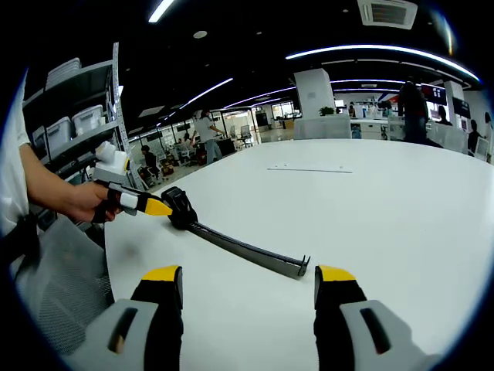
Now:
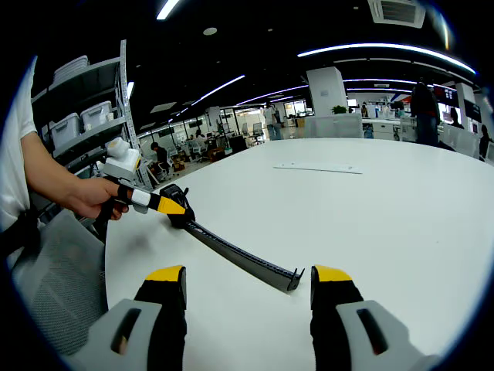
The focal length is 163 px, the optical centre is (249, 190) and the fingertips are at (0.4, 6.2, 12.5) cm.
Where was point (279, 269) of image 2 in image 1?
[288, 258]
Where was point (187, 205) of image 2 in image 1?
[189, 206]
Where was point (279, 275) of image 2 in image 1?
[288, 264]
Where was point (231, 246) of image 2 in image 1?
[238, 242]
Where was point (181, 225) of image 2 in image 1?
[185, 226]
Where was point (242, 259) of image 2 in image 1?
[251, 253]
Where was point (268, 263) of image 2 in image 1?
[277, 255]
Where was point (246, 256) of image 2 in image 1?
[254, 251]
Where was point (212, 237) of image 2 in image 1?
[219, 236]
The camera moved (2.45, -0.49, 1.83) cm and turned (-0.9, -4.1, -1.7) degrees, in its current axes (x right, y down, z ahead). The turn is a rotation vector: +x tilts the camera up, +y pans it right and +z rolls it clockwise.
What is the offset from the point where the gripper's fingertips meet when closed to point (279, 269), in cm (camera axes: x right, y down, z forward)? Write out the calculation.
Same point in image 1: (288, 258)
Lens distortion: small
With the camera's turn undone = (288, 258) rotated by (0.9, 4.1, 1.7) degrees = (298, 258)
Parallax in x = 298 − 279 = 19 px
Pixels from centre = 298 − 249 = 49 px
Depth = (focal length × move right − pixels from centre × move ahead) ÷ parallax = (163 × 2.45 − 49 × 1.83) ÷ 19 = (399.35 − 89.67) ÷ 19 = 309.68 ÷ 19 = 16.3 cm
Right of the camera ≈ 3.3 cm
Down from the camera ≈ 8.6 cm
From the fingertips = (right, down, depth) − fingertips = (3.3, 8.6, 16.3) − (0.4, 6.2, 12.5) = (2.9, 2.4, 3.8) cm
Between the fingers? no
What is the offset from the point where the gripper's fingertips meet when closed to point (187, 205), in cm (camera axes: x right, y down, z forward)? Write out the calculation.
Same point in image 1: (189, 206)
Lens distortion: small
With the camera's turn undone = (189, 206) rotated by (0.9, 4.1, 1.7) degrees = (202, 202)
Parallax in x = 202 − 187 = 15 px
Pixels from centre = 202 − 249 = -47 px
Depth = (focal length × move right − pixels from centre × move ahead) ÷ parallax = (163 × 2.45 − (-47) × 1.83) ÷ 15 = (399.35 − (-86.01)) ÷ 15 = 485.36 ÷ 15 = 32.4 cm
Right of the camera ≈ -13.1 cm
Down from the camera ≈ 3.0 cm
From the fingertips = (right, down, depth) − fingertips = (-13.1, 3.0, 32.4) − (0.4, 6.2, 12.5) = (-13.5, -3.2, 19.9) cm
Between the fingers? no
